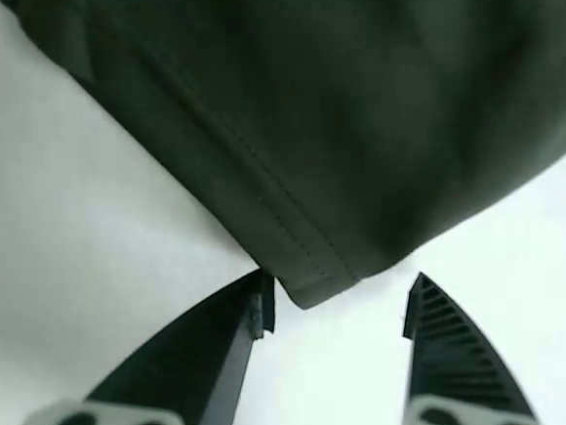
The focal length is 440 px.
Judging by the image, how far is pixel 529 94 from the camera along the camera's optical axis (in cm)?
10.3

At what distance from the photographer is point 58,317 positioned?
14.5 cm

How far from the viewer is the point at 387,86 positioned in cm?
10.6

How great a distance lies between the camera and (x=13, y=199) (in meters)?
0.128

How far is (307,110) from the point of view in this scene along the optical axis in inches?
4.35

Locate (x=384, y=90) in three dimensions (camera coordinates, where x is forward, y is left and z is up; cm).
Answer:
(10.7, -2.5, 3.0)

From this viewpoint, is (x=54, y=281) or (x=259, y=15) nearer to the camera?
(x=259, y=15)

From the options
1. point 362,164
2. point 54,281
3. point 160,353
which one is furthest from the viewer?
point 54,281

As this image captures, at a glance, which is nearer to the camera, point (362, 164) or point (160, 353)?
point (160, 353)

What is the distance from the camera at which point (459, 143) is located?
110mm

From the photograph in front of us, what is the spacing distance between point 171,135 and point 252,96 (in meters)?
0.023

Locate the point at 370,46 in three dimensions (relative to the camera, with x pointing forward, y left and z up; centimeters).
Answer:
(10.3, -2.0, 3.8)

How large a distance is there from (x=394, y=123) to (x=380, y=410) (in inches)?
4.03

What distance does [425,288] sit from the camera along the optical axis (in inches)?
4.58

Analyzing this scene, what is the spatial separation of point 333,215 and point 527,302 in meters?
0.065

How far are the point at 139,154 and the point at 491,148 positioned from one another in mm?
91

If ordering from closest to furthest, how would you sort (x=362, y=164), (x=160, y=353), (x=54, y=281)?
(x=160, y=353)
(x=362, y=164)
(x=54, y=281)

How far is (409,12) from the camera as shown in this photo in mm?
99

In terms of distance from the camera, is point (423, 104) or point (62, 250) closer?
point (423, 104)

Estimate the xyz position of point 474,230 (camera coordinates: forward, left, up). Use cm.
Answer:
(12.1, -5.3, -0.5)

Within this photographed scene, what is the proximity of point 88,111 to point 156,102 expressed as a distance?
0.062 ft

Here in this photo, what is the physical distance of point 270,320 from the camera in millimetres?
125

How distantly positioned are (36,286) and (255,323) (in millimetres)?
73
